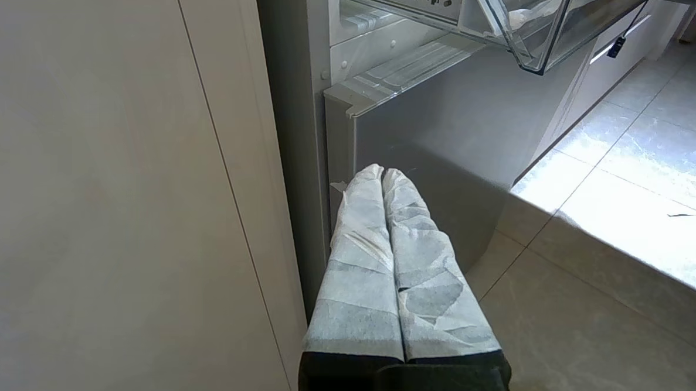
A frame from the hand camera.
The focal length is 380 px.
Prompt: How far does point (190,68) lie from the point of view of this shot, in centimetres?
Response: 33.1 cm

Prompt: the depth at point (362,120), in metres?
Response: 0.402 m

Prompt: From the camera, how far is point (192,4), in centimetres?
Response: 29.9 cm

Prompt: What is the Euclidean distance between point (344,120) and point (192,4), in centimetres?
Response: 17.1 cm

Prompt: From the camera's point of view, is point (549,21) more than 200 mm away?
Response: Yep

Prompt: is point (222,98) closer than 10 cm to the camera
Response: Nope

